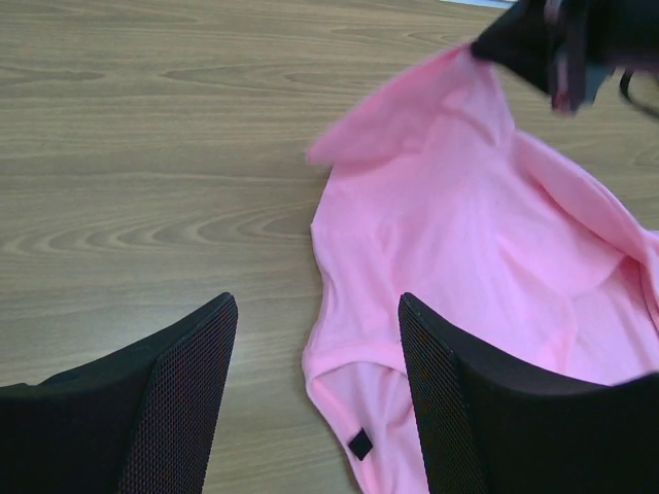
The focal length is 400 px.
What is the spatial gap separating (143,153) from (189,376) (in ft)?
1.02

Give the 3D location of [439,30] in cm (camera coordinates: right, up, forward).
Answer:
(13.5, 28.2, 50.6)

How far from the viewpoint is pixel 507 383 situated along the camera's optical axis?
0.224 feet

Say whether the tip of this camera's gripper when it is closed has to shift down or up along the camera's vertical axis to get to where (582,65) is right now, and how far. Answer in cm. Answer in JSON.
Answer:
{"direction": "up", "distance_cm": 12.4}

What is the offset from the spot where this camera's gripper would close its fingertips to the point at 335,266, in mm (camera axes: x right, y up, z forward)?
(8, 4, 206)

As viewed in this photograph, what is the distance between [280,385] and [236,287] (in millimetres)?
88

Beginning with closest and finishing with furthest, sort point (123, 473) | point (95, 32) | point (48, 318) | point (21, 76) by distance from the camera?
point (123, 473), point (48, 318), point (21, 76), point (95, 32)

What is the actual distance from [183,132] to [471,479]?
37.5cm

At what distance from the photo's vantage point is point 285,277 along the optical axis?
1.156 ft

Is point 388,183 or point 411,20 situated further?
point 411,20

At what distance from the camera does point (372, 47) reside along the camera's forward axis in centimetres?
46.8

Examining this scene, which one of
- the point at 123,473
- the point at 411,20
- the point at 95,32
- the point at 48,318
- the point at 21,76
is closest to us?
the point at 123,473

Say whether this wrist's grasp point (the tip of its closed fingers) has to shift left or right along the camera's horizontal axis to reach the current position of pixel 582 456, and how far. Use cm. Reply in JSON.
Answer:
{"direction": "right", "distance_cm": 3.6}

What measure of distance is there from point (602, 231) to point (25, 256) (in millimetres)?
550

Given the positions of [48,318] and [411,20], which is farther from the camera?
[411,20]

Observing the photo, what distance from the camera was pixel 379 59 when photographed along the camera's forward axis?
0.47 m

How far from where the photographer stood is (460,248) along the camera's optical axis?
0.39 m

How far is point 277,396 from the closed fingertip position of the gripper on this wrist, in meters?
0.20

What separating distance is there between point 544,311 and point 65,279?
1.418 feet

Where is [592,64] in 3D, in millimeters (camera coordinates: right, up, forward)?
(148, 108, 227)

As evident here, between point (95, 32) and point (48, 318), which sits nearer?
point (48, 318)

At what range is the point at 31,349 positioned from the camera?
289mm

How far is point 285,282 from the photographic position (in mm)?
351

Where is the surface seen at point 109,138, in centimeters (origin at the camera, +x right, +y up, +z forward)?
(-19.8, 10.2, 35.5)

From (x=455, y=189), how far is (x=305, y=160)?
0.512 ft

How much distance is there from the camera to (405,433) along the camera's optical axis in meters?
0.32

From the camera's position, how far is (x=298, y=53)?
17.24 inches
